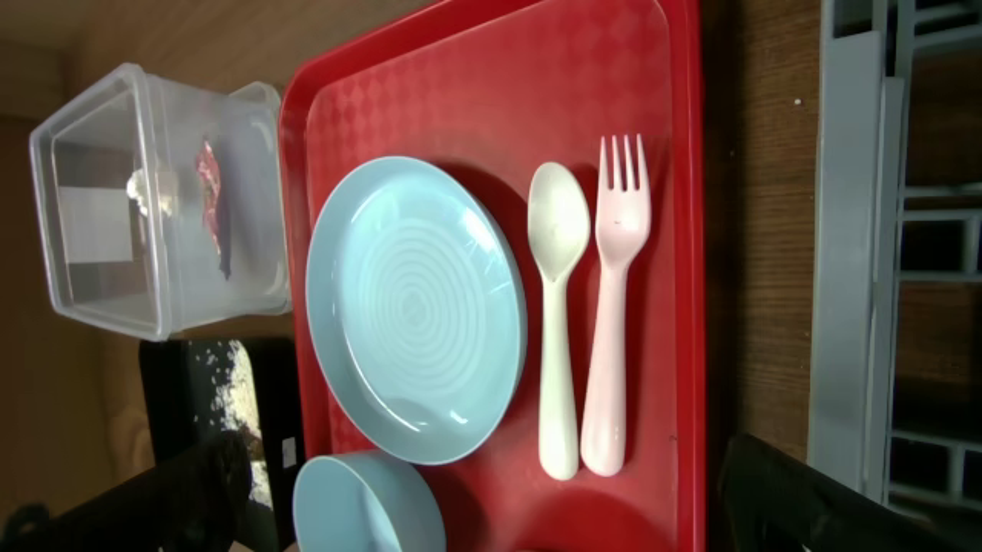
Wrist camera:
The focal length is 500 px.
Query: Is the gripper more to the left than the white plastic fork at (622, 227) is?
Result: yes
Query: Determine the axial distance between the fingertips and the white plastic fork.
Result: About 136 millimeters.
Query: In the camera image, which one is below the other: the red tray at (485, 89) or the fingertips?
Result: The fingertips appear below the red tray at (485, 89) in the camera image.
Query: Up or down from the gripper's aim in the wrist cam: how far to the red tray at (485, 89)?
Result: You need 51 millimeters up.
